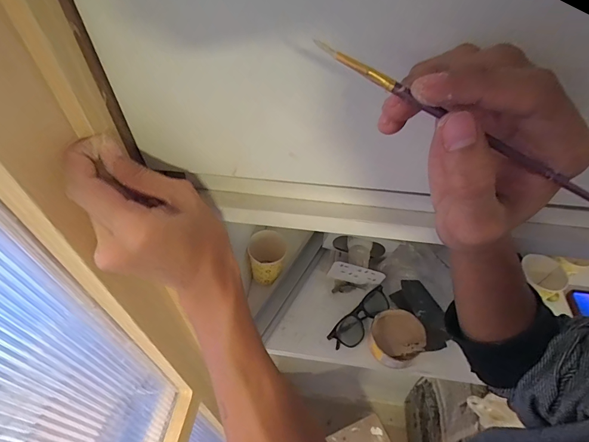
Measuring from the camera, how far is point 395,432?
1.730 metres

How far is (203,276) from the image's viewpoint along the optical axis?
24.3 centimetres

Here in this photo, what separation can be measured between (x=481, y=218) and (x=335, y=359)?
460mm

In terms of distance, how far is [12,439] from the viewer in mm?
1292

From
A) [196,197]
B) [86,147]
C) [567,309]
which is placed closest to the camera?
[86,147]

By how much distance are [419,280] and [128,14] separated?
58.9cm

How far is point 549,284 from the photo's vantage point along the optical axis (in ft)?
1.722

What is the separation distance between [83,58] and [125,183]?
75mm

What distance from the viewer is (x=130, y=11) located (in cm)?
18.6

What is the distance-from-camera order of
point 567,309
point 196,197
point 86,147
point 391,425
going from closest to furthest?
point 86,147
point 196,197
point 567,309
point 391,425

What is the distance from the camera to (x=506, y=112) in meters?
0.128

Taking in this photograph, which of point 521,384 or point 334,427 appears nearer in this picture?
point 521,384

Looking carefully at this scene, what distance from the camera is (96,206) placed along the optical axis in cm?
19.4

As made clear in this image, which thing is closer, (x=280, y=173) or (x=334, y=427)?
(x=280, y=173)

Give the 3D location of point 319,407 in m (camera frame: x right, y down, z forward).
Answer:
(0.135, 1.015, 1.812)

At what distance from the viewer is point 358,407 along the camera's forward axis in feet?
5.979

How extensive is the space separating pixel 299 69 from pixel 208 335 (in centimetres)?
19.3

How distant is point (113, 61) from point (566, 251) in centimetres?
38.0

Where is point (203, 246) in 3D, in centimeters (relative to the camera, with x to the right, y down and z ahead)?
(-6.4, 1.9, 23.7)

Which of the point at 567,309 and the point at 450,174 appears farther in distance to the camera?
the point at 567,309

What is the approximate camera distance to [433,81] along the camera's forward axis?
0.126m

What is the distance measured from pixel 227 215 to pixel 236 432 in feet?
0.563

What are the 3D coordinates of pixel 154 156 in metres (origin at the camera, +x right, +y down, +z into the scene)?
(-0.109, -0.050, 0.260)
